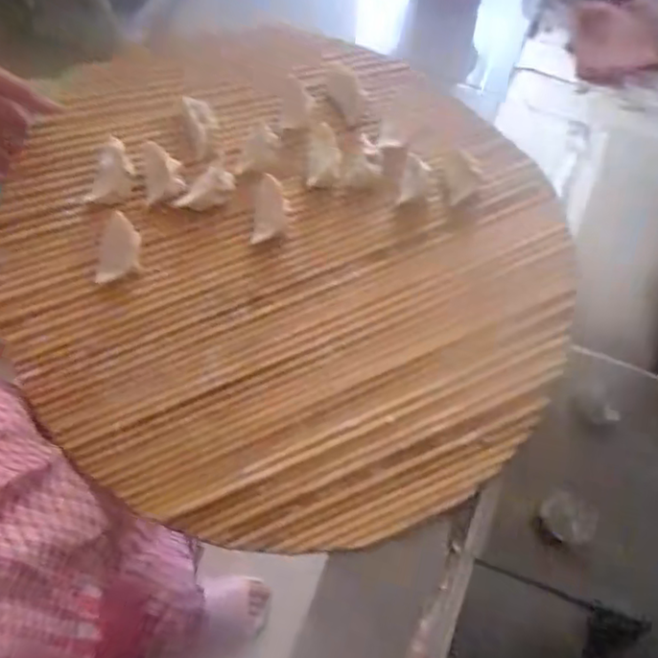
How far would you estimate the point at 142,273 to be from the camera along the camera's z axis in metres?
0.561

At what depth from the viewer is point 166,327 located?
556mm

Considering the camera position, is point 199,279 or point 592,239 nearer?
point 199,279

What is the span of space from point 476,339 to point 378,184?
0.583 feet

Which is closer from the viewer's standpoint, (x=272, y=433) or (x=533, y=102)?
(x=272, y=433)

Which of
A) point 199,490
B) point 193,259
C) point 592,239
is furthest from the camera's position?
point 592,239

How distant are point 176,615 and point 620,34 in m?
0.847

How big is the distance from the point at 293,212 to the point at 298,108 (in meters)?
0.115

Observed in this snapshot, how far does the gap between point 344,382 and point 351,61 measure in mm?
348

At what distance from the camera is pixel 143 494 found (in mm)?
513

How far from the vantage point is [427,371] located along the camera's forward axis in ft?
1.815

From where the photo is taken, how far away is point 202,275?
570 mm

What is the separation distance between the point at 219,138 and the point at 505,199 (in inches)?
11.18

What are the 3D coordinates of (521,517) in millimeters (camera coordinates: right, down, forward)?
(161, 157, 524)

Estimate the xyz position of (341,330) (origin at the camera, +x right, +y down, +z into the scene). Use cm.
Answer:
(1.2, 0.1, 56.5)

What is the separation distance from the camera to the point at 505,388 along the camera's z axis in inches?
21.47

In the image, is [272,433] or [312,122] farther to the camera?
[312,122]

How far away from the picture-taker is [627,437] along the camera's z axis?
20.34 inches

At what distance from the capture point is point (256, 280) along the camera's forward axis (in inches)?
22.58

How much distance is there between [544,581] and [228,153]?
0.462 metres

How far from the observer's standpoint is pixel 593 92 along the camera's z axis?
708 millimetres

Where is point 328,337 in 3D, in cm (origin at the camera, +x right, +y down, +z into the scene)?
(0.0, 0.7, 56.2)

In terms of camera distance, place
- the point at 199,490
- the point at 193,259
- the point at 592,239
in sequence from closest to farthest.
the point at 199,490
the point at 193,259
the point at 592,239
